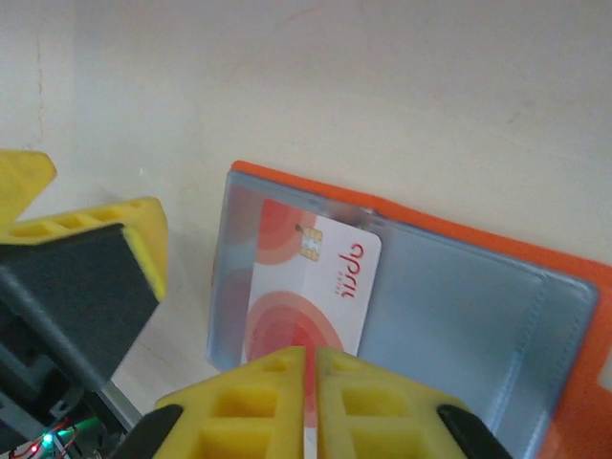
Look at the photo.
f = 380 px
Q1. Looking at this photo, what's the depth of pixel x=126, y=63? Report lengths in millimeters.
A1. 222 millimeters

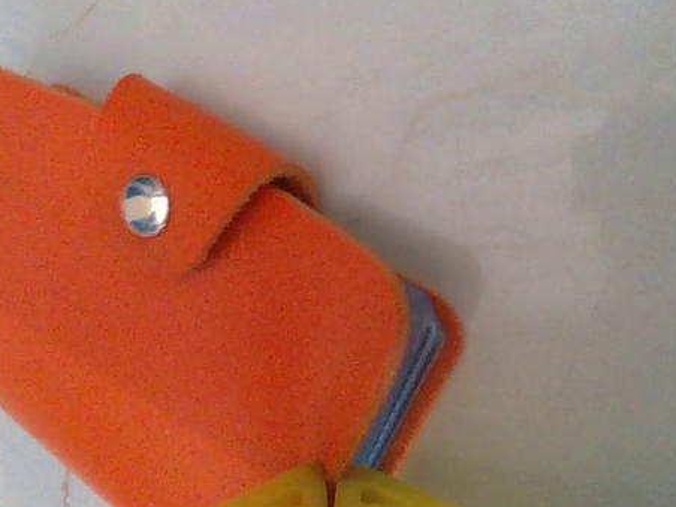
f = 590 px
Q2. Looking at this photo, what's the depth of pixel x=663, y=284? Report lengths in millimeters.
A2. 74 millimeters

